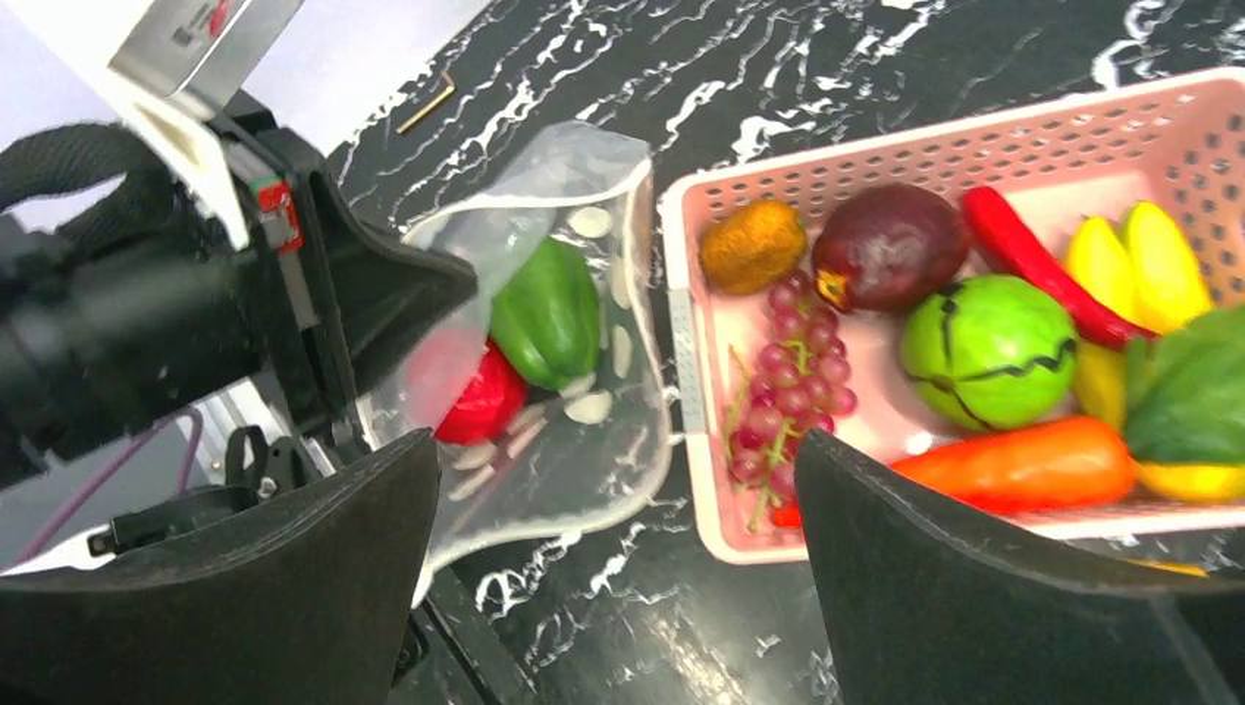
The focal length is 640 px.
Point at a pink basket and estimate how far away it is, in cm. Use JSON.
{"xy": [690, 294], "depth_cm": 34.5}
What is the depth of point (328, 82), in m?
0.53
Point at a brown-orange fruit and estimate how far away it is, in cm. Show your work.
Location: (752, 244)
Edge pixels: (734, 211), (770, 284)
Apparent span = sqrt((770 - 734)^2 + (284 - 211)^2) = 81 px
Real span ≈ 4.8 cm
Distance = focal length * real span / apparent span = 640 * 4.8 / 81 = 37.9 cm
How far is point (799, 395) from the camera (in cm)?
35.0
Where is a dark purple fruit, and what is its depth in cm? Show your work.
Location: (888, 244)
Edge pixels: (844, 276), (951, 204)
Apparent span = sqrt((951 - 844)^2 + (276 - 204)^2) = 129 px
Real span ≈ 6.9 cm
Distance = focal length * real span / apparent span = 640 * 6.9 / 129 = 34.2 cm
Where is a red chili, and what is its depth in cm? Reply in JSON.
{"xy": [1028, 257], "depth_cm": 34.1}
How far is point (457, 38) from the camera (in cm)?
52.9
